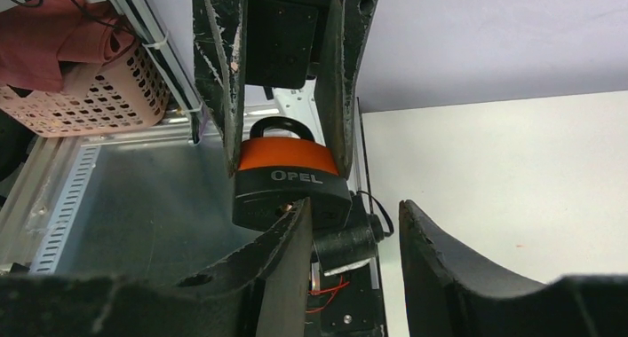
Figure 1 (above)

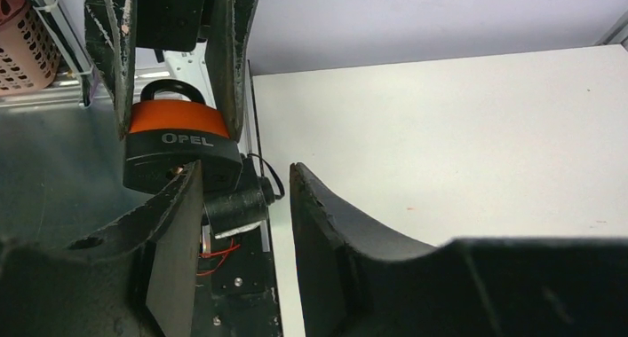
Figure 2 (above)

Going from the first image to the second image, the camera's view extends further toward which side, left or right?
right
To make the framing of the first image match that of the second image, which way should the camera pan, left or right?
right
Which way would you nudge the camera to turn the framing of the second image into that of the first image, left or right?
left
